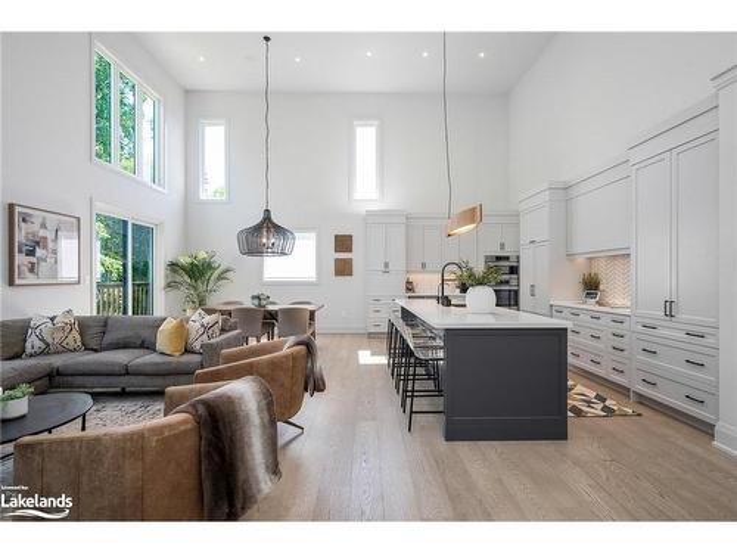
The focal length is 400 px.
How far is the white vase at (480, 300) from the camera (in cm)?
391.8
